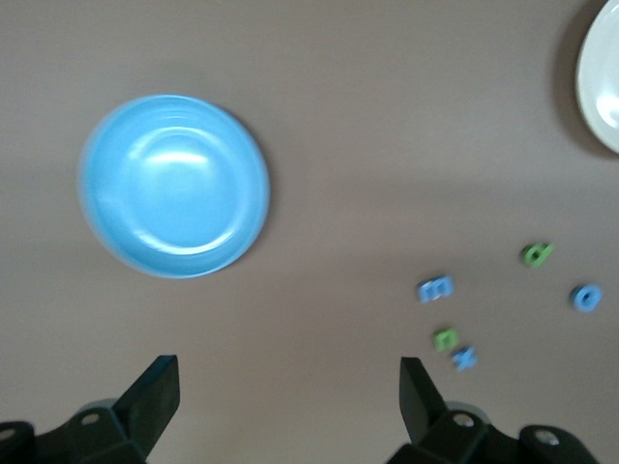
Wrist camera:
1. Estimate the camera's range to the green p-like letter @ 536,253.
45.8cm
2. Let's figure out how wide the blue plate is.
20.4cm
3. I'd like the distance from the camera to the blue plate.
42.2cm
